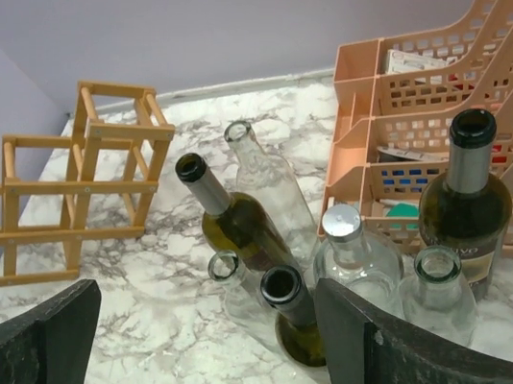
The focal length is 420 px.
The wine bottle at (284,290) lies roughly 14.7 cm from the fingertips.
